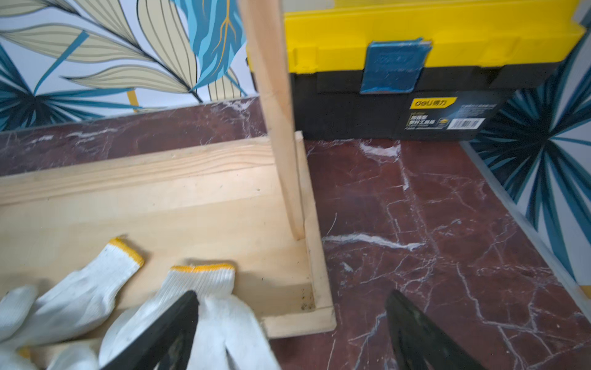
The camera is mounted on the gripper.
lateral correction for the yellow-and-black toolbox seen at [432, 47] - right: 15.3 centimeters
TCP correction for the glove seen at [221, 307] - left: 6.8 centimeters and down: 10.3 centimeters
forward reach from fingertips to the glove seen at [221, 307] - 6.6 centimeters
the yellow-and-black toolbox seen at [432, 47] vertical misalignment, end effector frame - up: 10.9 centimeters
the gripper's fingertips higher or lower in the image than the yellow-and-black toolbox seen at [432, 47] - lower
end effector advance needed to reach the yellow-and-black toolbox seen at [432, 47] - 20.3 centimeters
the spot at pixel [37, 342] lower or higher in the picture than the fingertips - lower
